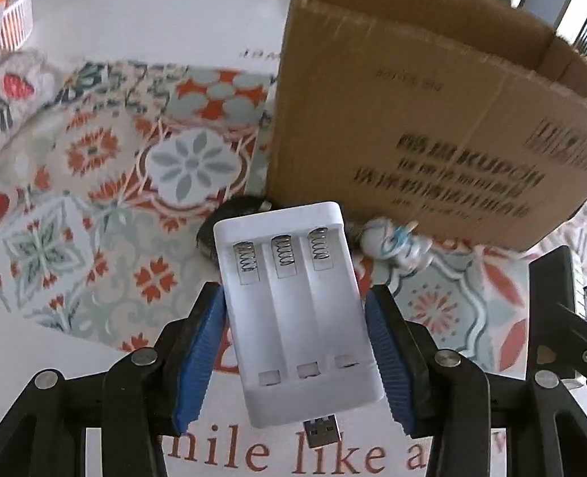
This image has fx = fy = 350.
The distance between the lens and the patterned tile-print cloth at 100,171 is 24.2cm.
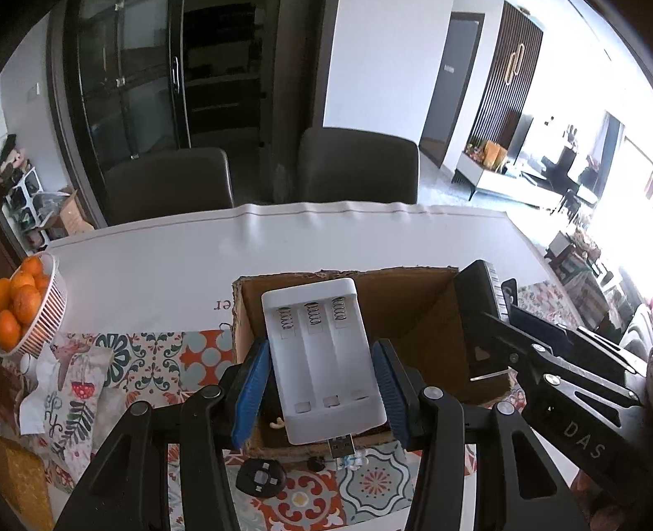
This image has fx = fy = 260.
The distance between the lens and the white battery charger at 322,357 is 11.5cm.
